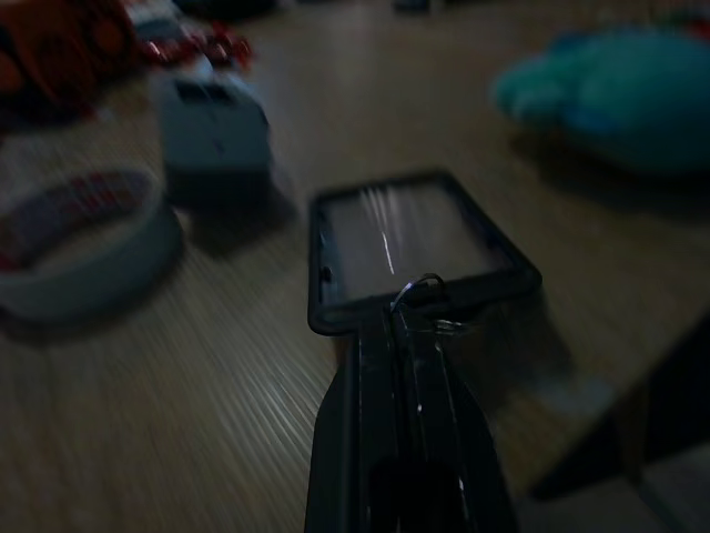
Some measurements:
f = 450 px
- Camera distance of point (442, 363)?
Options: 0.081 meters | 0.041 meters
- 0.081 meters
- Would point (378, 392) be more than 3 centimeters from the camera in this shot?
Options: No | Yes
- Yes
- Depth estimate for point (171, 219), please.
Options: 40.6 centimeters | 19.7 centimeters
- 19.7 centimeters
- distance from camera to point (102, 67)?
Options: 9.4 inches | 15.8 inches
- 15.8 inches
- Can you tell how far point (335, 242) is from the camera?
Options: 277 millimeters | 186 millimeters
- 186 millimeters
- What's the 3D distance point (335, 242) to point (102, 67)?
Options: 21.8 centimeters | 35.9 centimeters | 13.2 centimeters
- 35.9 centimeters
